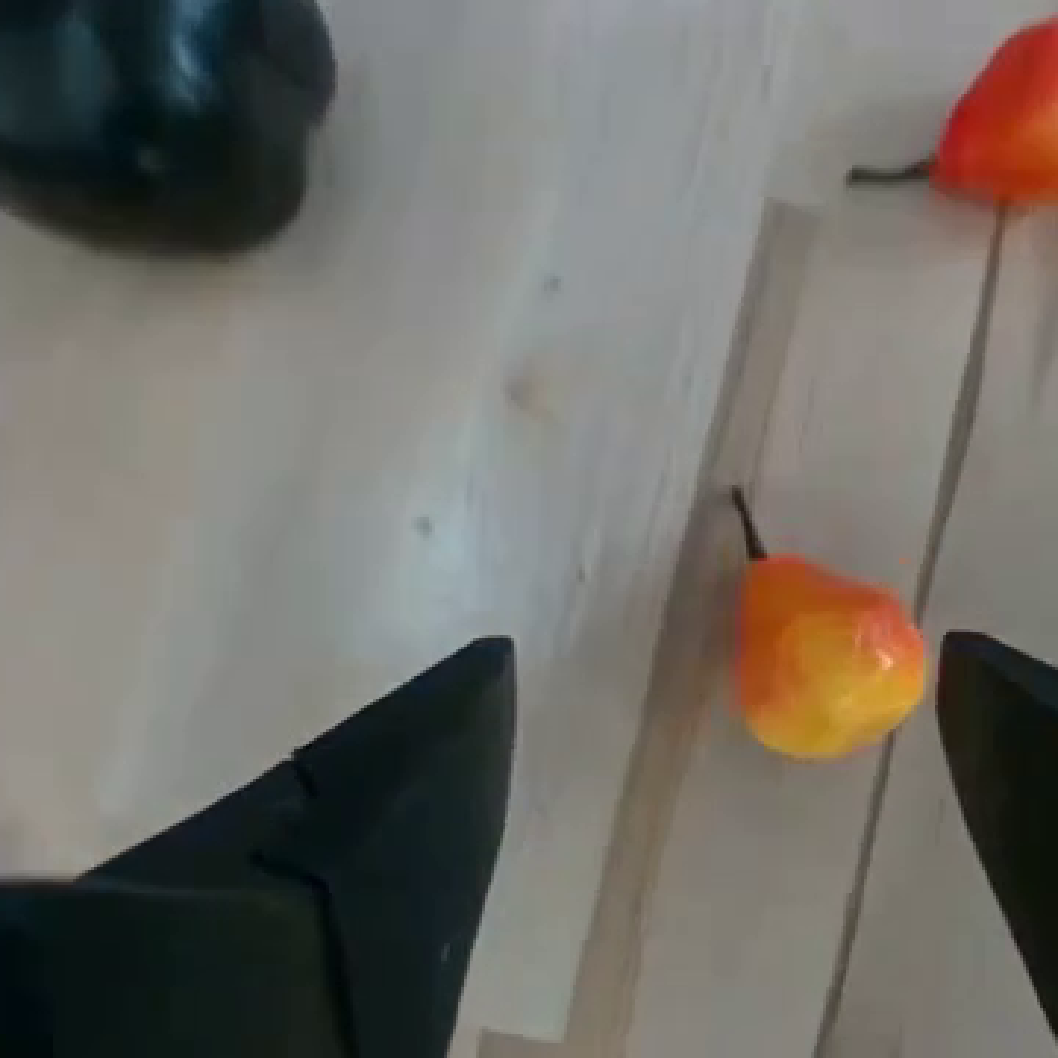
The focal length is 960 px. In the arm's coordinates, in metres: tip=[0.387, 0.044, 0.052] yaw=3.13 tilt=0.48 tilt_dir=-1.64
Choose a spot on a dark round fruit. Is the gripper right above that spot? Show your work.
Dark round fruit: pixel (121, 107)
Going straight down, the gripper lands at: (708, 670)
Gap right in the image ≈ -0.085 m
Gap up in the image ≈ 0.078 m
Image right, in the arm's axes = (cos(yaw), sin(yaw)) = (cos(3.13), sin(3.13)) = (-1.000, 0.012)
Image up, in the arm's axes = (-sin(yaw), cos(yaw)) = (-0.012, -1.000)
Move = gap right × image right + gap up × image up = -0.085 × (-1.000, 0.012) + 0.078 × (-0.012, -1.000) = (0.084, -0.079) m
Target = tip + move = (0.387, 0.044) + (0.084, -0.079) = (0.471, -0.035) m
Distance to move = √(0.084² + (-0.079)²) = 0.115 m
Lined up (within 0.02 m)? 0.115 ≥ 0.02, so no
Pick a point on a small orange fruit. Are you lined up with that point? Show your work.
Small orange fruit: pixel (827, 653)
Going straight down, the gripper lands at: (708, 670)
Gap right in the image ≈ 0.016 m
Gap up in the image ≈ 0.003 m
Image right, in the arm's axes = (cos(yaw), sin(yaw)) = (cos(3.13), sin(3.13)) = (-1.000, 0.012)
Image up, in the arm's axes = (-sin(yaw), cos(yaw)) = (-0.012, -1.000)
Move = gap right × image right + gap up × image up = 0.016 × (-1.000, 0.012) + 0.003 × (-0.012, -1.000) = (-0.016, -0.003) m
Target = tip + move = (0.387, 0.044) + (-0.016, -0.003) = (0.371, 0.041) m
Distance to move = √((-0.016)² + (-0.003)²) = 0.016 m
Lined up (within 0.02 m)? 0.016 < 0.02, so yes
